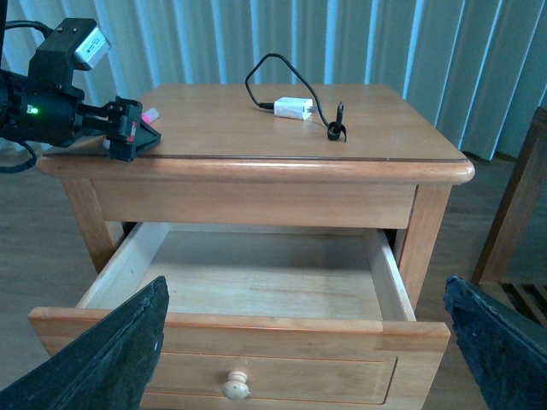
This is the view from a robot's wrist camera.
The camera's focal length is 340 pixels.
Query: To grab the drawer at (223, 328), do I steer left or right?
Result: left
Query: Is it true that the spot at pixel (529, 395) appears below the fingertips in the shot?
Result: yes
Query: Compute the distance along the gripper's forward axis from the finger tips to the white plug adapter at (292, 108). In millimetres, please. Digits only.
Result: 406
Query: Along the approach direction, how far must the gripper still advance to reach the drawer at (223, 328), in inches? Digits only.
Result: 4.9
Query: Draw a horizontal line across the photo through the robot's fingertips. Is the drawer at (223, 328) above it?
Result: no
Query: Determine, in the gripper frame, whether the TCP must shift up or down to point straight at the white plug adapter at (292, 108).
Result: down
